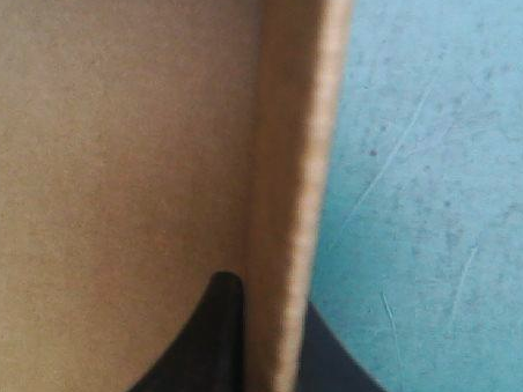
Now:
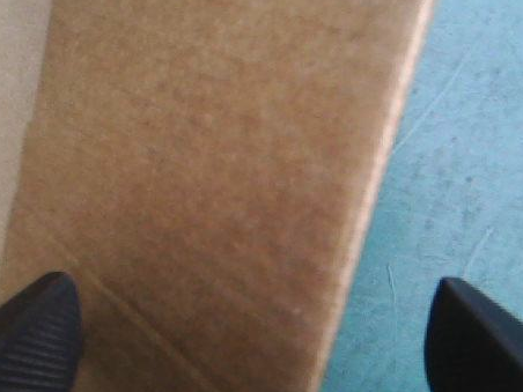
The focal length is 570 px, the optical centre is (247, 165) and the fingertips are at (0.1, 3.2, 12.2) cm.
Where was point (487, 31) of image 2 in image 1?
[443, 66]
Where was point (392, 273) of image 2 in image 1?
[387, 301]
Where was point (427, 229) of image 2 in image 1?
[414, 255]
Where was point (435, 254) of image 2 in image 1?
[426, 278]
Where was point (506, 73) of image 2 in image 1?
[466, 101]
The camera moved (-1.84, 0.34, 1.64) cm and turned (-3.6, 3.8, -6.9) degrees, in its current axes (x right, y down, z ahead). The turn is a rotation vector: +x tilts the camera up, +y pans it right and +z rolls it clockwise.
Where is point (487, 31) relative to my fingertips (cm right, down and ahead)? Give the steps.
Match in image 1: (443, 66)
Lens distortion: small
With the camera's turn undone = (443, 66) rotated by (3.6, -3.8, 6.9) degrees = (416, 53)
Parallax in x = 416 - 487 = -71 px
Pixels from centre = 416 - 247 = 169 px
Depth = (focal length * move right - pixels from centre * move ahead) / parallax = (570 * (-1.84) - 169 * 1.64) / (-71) = (-1048.8 - 277.16) / (-71) = -1325.96 / (-71) = 18.7 cm
Right of the camera = (x - centre x) * depth / focal length = (487 - 247) * 18.7 / 570 = 7.9 cm
Down from the camera = (y - centre y) * depth / focal length = (31 - 165) * 18.7 / 570 = -4.4 cm
Offset = (right, down, depth) - fingertips = (7.9, -4.4, 18.7) - (0.1, 3.2, 12.2) = (7.8, -7.6, 6.5) cm
Between the fingers? no
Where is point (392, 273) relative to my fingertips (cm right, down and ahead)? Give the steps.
Match in image 1: (387, 301)
Lens distortion: small
With the camera's turn undone = (387, 301) rotated by (3.6, -3.8, 6.9) degrees = (331, 275)
Parallax in x = 331 - 392 = -61 px
Pixels from centre = 331 - 247 = 84 px
Depth = (focal length * move right - pixels from centre * move ahead) / parallax = (570 * (-1.84) - 84 * 1.64) / (-61) = (-1048.8 - 137.76) / (-61) = -1186.56 / (-61) = 19.5 cm
Right of the camera = (x - centre x) * depth / focal length = (392 - 247) * 19.5 / 570 = 5.0 cm
Down from the camera = (y - centre y) * depth / focal length = (273 - 165) * 19.5 / 570 = 3.7 cm
Offset = (right, down, depth) - fingertips = (5.0, 3.7, 19.5) - (0.1, 3.2, 12.2) = (4.9, 0.5, 7.3) cm
Between the fingers? no
